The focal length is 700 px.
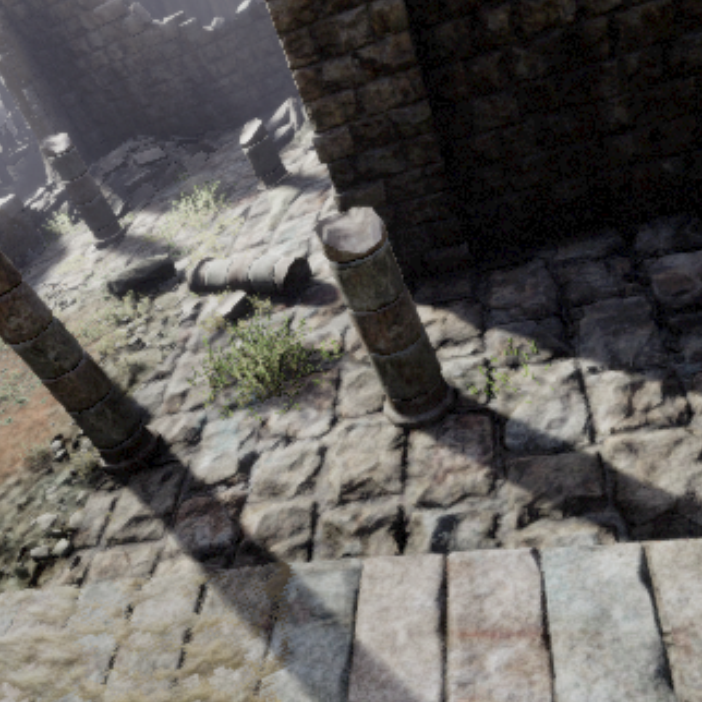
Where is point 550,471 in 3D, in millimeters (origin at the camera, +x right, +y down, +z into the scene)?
(1662, 1035, 5948)

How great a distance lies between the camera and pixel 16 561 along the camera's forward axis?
23.4 ft

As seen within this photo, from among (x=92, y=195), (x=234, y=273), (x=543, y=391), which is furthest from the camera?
(x=92, y=195)

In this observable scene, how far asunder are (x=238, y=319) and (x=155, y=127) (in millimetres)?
10951

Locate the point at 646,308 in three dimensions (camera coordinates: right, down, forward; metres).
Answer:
(2.94, -0.40, 7.24)

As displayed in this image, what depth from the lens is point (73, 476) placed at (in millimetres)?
8072

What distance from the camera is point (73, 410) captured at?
7.29m

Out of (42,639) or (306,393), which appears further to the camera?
(306,393)

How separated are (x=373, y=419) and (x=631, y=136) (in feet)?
13.8

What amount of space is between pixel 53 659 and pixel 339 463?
10.1 feet

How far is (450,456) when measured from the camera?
6.44m

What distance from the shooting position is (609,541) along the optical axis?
5.24 metres

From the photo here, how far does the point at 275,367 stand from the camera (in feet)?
27.3

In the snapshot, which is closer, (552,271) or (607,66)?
(607,66)

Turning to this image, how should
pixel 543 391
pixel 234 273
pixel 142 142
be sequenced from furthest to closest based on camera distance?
pixel 142 142 > pixel 234 273 > pixel 543 391

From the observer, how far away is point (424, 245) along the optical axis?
875cm

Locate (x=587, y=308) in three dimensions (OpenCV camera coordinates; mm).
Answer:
(2453, -422, 7523)

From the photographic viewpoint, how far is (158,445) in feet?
26.1

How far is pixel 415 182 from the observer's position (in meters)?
8.20

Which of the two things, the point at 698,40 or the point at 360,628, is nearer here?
the point at 360,628

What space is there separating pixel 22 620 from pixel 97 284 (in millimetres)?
8063

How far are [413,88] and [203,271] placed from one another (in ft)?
15.4

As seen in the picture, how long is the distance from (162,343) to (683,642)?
7747mm
